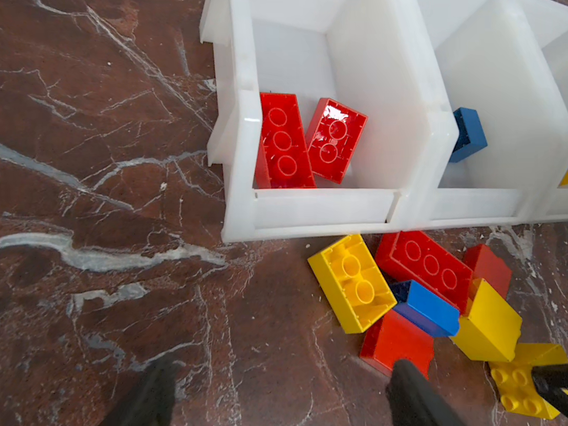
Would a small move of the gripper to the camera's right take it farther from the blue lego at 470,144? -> no
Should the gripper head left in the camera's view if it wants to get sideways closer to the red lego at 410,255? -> no
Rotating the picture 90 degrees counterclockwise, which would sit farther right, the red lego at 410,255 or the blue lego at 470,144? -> the red lego
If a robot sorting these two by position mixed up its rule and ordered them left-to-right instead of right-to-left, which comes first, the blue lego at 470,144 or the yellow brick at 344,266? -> the yellow brick
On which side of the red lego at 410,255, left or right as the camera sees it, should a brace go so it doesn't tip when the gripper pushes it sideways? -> right
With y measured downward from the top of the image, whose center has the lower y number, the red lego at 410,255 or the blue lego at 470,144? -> the blue lego
